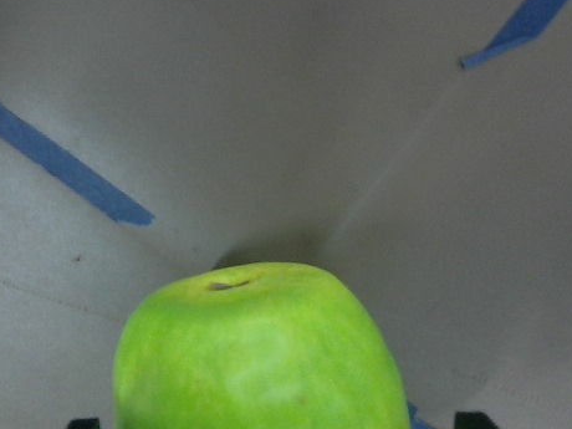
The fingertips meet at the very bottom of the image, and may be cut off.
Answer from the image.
### The green apple near (260, 399) is the target. How far do I shift sideways and vertically to align in cm? Leave out the unit. Use signs: + is right and down.
-0.5, -2.2

